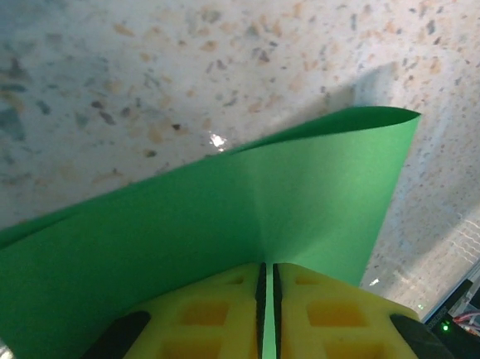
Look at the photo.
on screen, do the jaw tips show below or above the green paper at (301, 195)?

below

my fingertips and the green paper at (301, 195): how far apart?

2.8 cm

